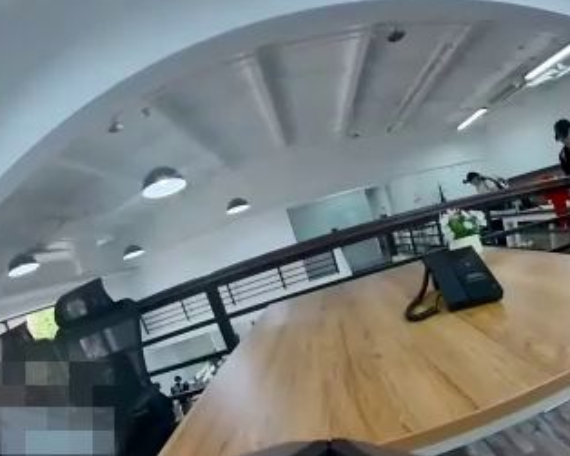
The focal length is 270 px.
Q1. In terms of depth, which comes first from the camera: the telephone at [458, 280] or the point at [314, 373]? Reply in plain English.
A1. The point at [314, 373] is nearer.

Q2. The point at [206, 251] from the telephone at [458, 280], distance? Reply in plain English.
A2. Best guess: 6507mm.

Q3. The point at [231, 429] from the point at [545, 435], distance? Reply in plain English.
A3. Best guess: 1182mm.

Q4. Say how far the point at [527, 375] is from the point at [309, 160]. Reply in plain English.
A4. About 6772mm.

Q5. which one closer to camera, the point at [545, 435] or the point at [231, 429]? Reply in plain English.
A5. The closer one is the point at [231, 429].

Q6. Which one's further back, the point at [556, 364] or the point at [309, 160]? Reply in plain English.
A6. The point at [309, 160] is the more distant one.

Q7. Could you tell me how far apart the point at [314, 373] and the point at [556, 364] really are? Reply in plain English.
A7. Just about 365mm.

